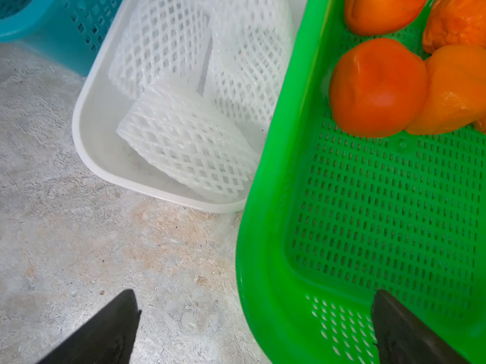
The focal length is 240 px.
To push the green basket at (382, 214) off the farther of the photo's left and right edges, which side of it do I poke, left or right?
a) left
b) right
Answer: b
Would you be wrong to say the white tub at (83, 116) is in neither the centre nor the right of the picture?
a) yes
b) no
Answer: b
